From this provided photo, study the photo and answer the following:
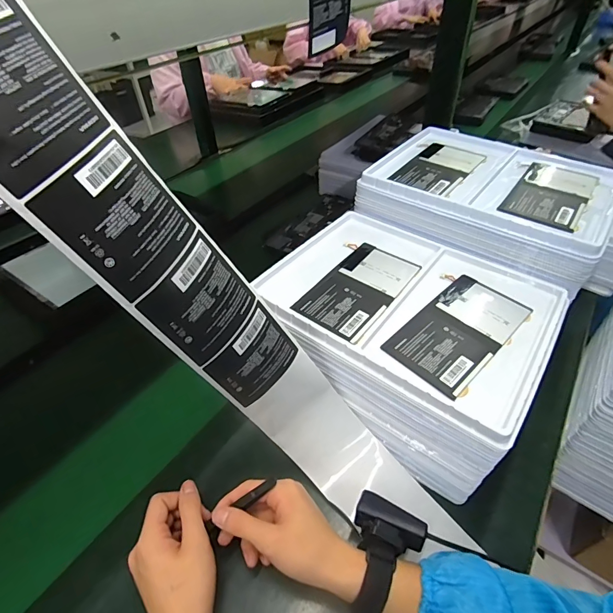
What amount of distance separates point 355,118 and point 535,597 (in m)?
1.946

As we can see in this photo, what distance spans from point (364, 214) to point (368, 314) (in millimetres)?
218

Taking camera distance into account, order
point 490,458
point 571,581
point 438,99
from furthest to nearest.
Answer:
point 571,581, point 438,99, point 490,458

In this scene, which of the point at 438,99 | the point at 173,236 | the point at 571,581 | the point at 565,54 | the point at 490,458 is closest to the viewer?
the point at 173,236

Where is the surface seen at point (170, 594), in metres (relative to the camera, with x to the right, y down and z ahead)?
(-0.117, 0.247, 0.323)

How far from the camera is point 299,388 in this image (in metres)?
0.421

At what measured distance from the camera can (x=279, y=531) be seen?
1.128ft

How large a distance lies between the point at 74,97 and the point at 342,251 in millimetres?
371

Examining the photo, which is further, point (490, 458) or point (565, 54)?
point (565, 54)

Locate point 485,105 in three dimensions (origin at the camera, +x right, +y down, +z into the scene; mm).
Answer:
(621, -697, 1310)

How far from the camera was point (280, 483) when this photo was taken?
37.6 cm

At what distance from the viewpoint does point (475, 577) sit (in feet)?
1.088

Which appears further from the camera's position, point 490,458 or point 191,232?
point 490,458

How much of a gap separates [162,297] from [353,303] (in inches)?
9.89

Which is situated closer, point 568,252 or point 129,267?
point 129,267

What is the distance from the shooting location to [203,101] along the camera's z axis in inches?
40.98

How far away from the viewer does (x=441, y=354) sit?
1.317 ft

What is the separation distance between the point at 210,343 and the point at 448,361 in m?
0.247

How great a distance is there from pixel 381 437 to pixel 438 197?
323mm

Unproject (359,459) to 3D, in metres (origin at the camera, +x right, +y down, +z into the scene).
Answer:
(0.064, 0.185, 0.454)

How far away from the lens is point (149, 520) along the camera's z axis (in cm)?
35.8

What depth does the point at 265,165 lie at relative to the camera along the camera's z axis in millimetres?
1938

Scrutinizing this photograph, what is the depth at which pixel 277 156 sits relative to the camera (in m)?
1.934
